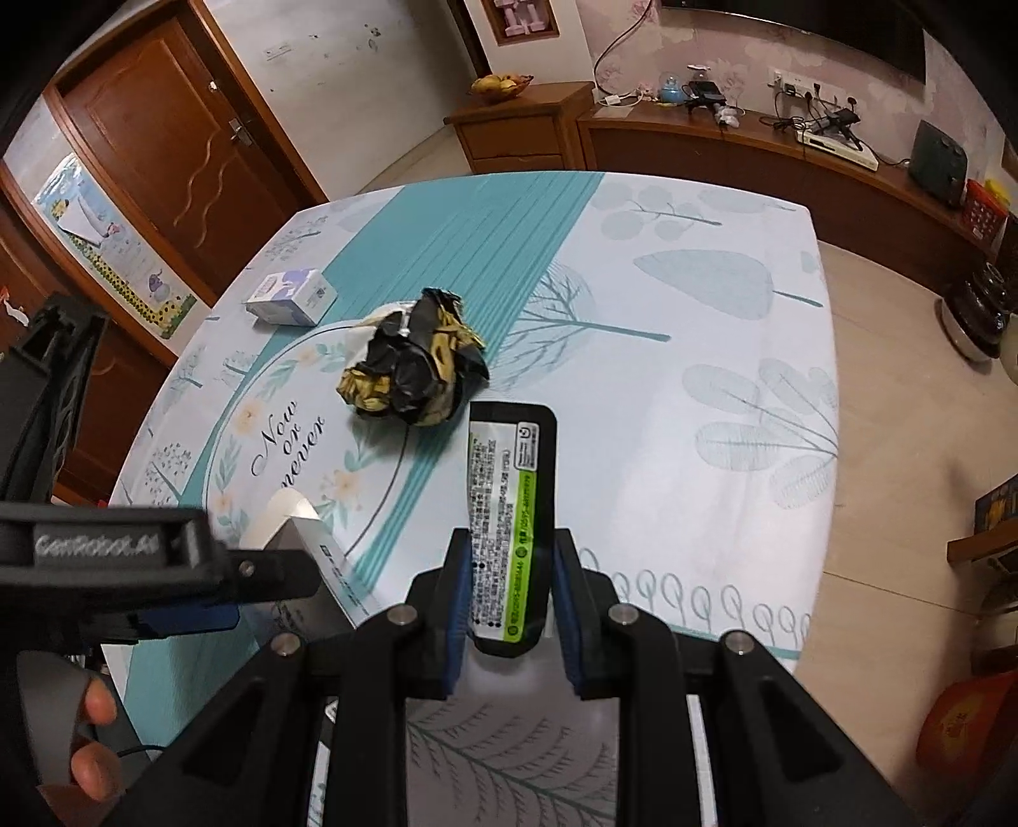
Q1. Please work out how wide the black-and-green pouch is.
A1. approximately 2.5 cm

